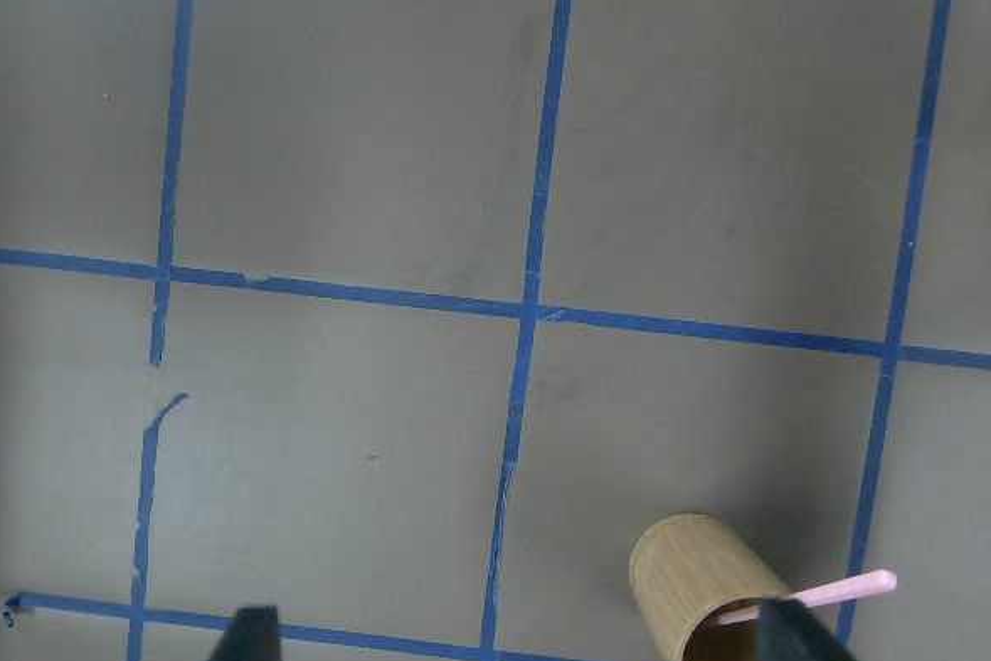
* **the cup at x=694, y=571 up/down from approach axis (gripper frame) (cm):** 10.4 down
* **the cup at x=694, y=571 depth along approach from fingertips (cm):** 26.9
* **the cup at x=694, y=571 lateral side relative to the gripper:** right
